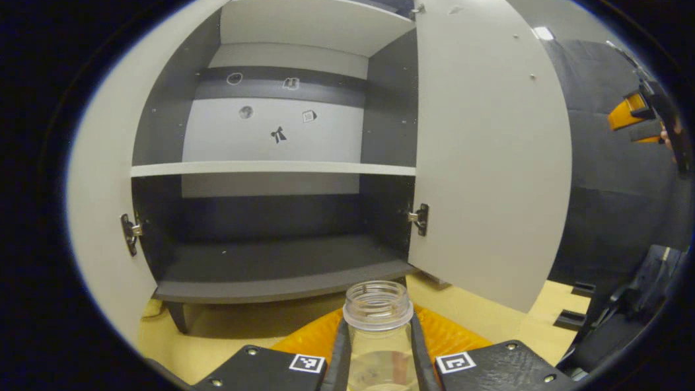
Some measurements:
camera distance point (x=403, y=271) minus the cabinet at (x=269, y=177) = -6 inches
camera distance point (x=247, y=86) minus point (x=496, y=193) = 9 inches
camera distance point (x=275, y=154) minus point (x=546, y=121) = 15 inches
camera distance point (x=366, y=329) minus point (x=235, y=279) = -8 inches
